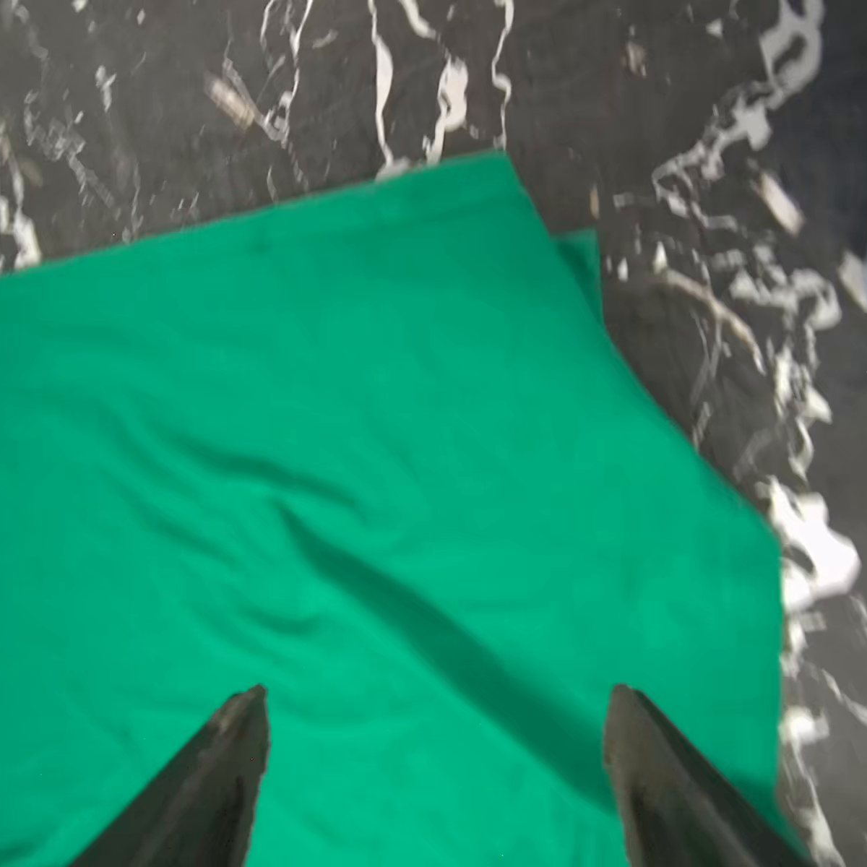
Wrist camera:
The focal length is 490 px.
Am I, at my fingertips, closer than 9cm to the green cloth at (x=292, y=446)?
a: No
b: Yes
a
